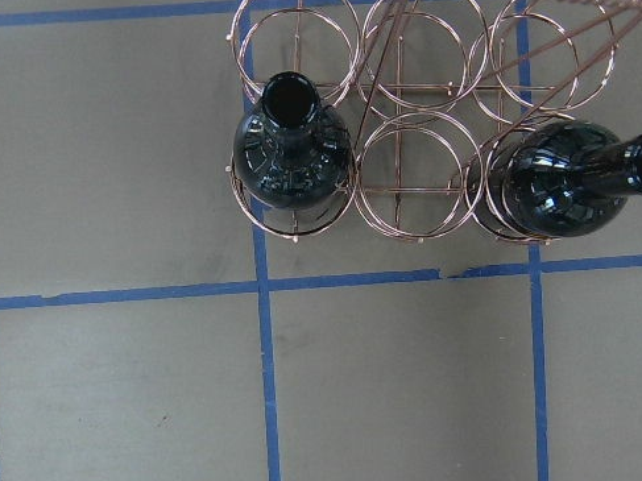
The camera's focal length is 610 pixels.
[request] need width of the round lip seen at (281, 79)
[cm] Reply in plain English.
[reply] The estimated width of the round lip seen at (281, 79) is 2.5 cm.
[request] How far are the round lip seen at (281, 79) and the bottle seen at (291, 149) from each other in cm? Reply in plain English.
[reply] From the round lip seen at (281, 79) to the bottle seen at (291, 149) it is 5.0 cm.
